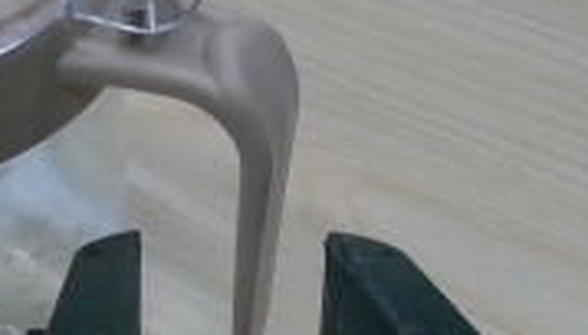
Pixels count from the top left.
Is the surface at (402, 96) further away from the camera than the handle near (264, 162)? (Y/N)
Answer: Y
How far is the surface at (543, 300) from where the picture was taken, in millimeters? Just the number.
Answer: 191
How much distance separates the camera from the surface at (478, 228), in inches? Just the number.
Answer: 8.1
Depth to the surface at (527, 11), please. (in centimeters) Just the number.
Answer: 29.2
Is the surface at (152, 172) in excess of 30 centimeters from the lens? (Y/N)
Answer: N
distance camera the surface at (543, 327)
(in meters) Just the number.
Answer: 0.185
